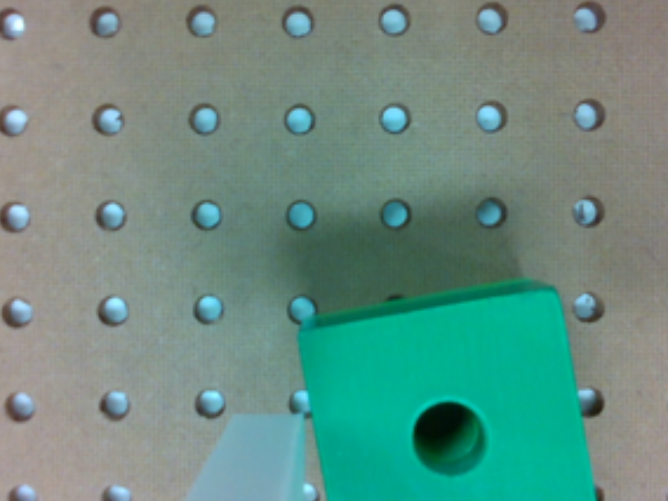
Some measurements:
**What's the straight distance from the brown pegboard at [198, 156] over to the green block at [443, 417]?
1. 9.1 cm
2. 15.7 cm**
1.

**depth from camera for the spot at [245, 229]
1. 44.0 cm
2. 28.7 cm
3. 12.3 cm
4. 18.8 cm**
4.

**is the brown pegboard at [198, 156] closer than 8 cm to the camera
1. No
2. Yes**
1.

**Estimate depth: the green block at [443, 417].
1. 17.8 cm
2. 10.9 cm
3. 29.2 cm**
1.

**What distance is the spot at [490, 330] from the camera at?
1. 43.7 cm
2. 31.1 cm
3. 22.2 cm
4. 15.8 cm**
4.

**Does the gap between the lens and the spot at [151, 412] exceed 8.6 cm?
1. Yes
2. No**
1.

